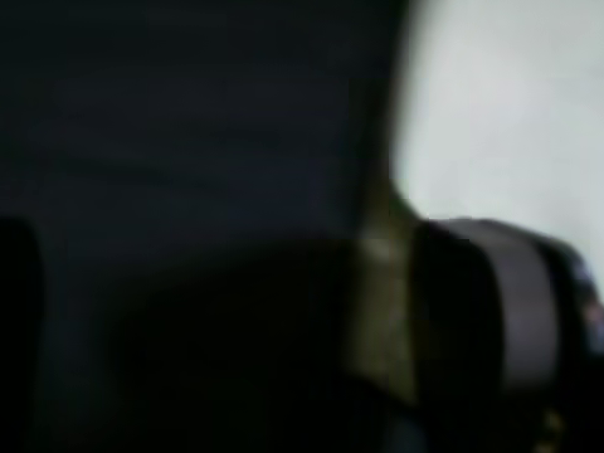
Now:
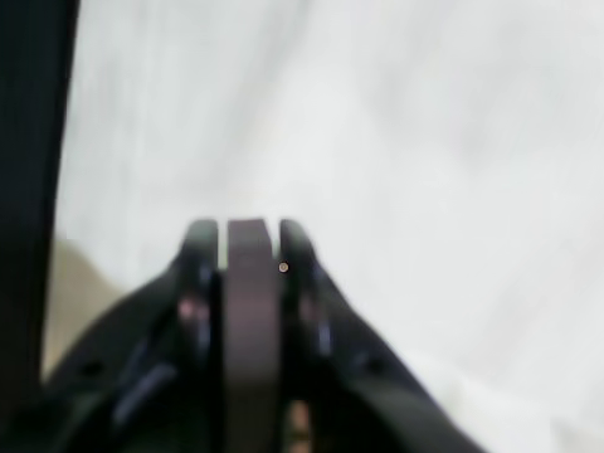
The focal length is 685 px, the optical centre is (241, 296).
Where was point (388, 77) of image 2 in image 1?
out of view
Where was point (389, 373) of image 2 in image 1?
on the gripper
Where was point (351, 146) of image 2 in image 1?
out of view
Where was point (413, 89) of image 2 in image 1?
out of view
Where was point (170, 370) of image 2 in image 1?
on the gripper
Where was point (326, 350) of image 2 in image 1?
on the gripper
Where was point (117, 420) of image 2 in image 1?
on the gripper
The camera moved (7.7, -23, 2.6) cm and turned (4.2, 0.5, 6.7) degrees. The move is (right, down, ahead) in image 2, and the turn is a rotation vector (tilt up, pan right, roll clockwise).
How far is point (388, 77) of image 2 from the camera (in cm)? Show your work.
Same point in image 1: out of view, so can't triangulate
Depth ~ 17.5 cm
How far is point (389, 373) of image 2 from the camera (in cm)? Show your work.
Same point in image 1: it moves with the camera, so can't triangulate
Depth ~ 8.5 cm
